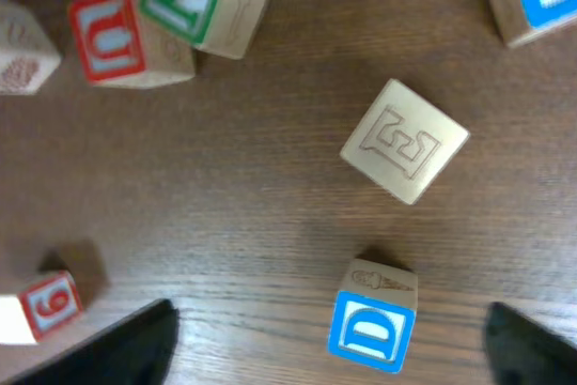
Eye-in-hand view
What advance is still needed to bring the fingertips level with the red-faced cube at 29,313? Round it.
Answer: 7 cm
What's the forward offset of the pale block at 407,139 from the fingertips along the tool axis? Round it.
Answer: 4 cm
In the image from the wrist camera, what shift lines the gripper up on the pale block at 407,139? Round it.
Answer: right by 3 cm, then up by 4 cm
What lateral offset do the fingertips have to make up to be aligned with the red-faced cube at 29,313? Round it.
Answer: left by 16 cm
